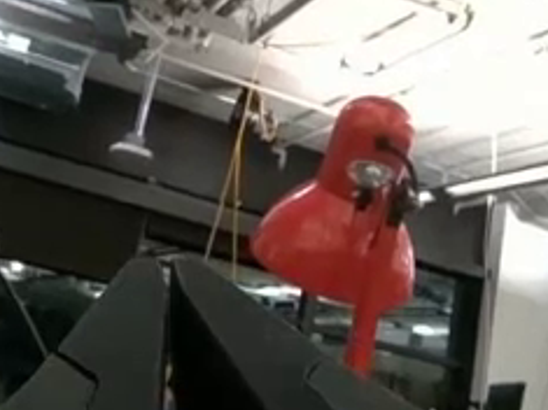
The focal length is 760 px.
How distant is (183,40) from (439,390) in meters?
2.632

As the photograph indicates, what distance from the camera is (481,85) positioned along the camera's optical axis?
4.100 m

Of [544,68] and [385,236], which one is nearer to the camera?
[385,236]

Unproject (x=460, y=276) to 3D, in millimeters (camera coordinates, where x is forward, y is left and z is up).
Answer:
(5119, -1121, -437)

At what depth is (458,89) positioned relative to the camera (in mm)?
4210

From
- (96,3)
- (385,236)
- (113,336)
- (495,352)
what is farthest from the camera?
(495,352)

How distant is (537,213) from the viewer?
5.096 m

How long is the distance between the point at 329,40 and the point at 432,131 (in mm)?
861

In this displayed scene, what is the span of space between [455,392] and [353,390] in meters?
5.164

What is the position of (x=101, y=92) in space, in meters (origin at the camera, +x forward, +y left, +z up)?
(4.996, 1.160, 0.761)

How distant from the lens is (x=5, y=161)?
467.0 cm

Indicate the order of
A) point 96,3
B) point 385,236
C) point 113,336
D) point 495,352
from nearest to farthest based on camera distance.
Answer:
point 113,336
point 385,236
point 96,3
point 495,352

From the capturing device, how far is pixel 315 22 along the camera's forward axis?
402.1cm

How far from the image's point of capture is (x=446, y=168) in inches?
189.26

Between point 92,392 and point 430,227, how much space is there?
16.746 ft

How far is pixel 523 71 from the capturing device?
153.51 inches

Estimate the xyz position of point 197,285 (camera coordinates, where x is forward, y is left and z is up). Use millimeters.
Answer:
(95, 10, -10)

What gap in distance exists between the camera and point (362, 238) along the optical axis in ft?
1.787

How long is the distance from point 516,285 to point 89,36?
117.42 inches

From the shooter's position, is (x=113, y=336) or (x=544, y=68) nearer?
(x=113, y=336)

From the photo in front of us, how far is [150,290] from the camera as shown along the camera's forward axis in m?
0.092

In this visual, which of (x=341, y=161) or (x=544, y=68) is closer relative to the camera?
(x=341, y=161)

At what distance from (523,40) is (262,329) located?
4.033 metres
